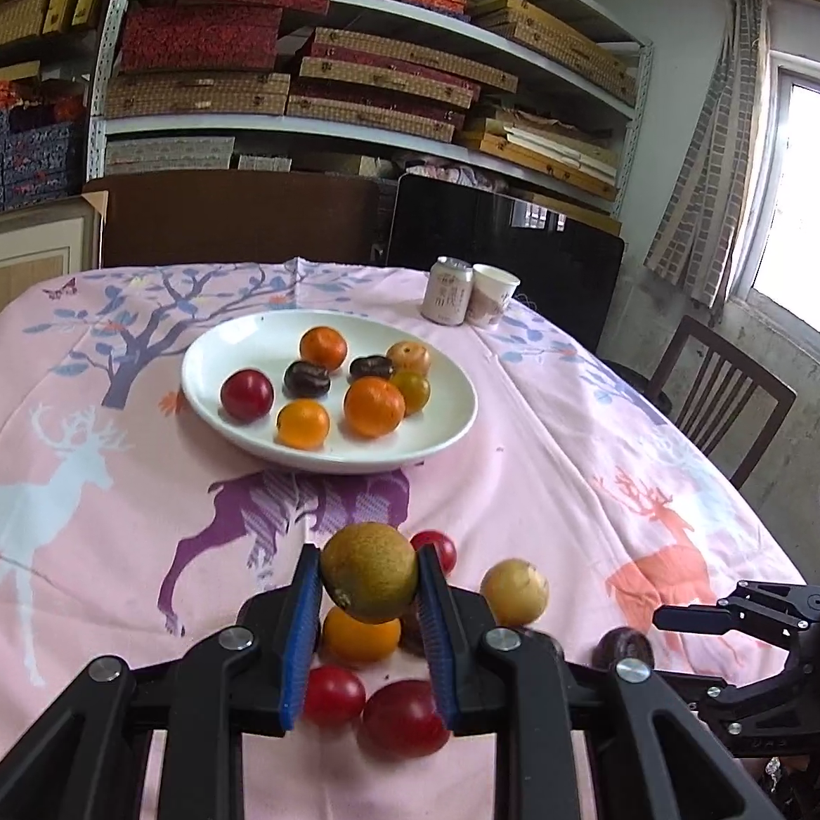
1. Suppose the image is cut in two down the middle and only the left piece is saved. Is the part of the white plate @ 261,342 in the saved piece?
yes
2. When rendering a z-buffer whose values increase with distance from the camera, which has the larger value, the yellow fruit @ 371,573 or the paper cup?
the paper cup
